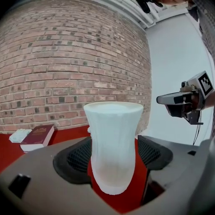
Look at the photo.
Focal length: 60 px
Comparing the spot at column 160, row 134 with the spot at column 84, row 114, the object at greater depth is the spot at column 160, row 134.
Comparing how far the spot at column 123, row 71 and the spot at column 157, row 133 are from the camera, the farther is the spot at column 157, row 133.
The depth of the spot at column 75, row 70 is 42.3 cm.
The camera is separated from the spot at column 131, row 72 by 68.5 cm.
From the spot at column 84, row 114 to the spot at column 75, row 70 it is 35.2 cm.
